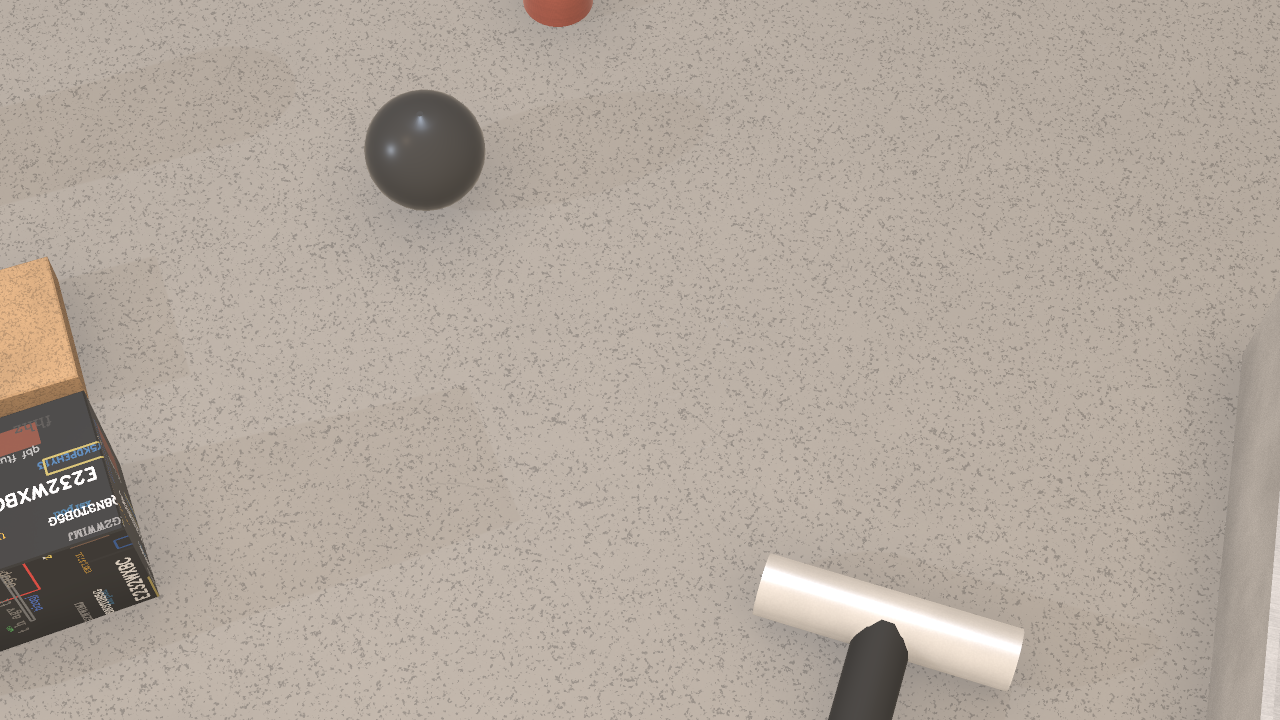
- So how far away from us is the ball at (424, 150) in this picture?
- Around 886 millimeters.
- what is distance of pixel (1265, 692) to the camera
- Around 725 millimeters.
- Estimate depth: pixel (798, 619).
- Around 810 millimeters.
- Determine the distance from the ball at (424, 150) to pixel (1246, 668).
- Around 419 millimeters.
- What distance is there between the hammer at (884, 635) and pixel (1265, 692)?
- Around 153 millimeters.
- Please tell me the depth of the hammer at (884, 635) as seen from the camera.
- Around 799 millimeters.
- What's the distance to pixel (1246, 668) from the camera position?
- Around 758 millimeters.
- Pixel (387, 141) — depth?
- Around 889 millimeters.
